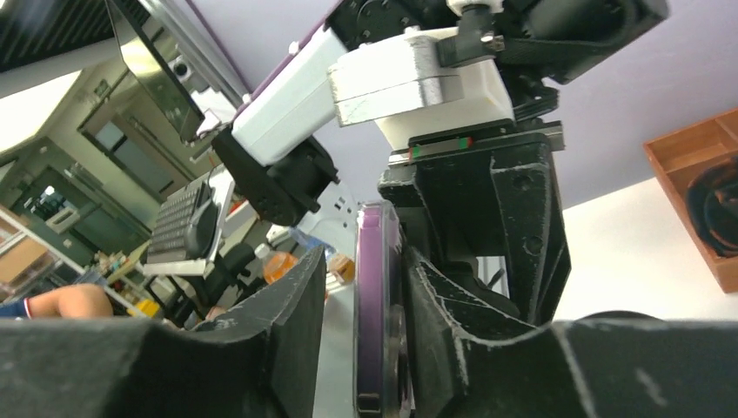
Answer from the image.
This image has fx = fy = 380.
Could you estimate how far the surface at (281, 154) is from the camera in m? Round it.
0.37m
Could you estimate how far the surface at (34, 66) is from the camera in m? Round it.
3.50m
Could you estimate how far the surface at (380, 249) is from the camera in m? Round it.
0.12m
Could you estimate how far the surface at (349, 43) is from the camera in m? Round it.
0.24m
